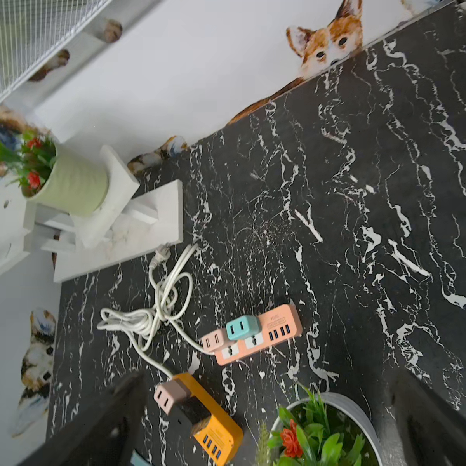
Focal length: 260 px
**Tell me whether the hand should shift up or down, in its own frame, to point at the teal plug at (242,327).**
Down

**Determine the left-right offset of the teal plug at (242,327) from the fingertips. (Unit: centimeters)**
Left by 4.5 centimeters

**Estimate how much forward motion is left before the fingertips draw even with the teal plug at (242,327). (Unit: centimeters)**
About 24.4 centimeters

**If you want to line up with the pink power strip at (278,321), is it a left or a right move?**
Right

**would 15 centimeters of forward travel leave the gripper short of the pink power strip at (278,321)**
Yes

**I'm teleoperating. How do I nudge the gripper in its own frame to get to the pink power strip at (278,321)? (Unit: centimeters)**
Right by 1.2 centimeters, down by 22.4 centimeters, forward by 26.7 centimeters

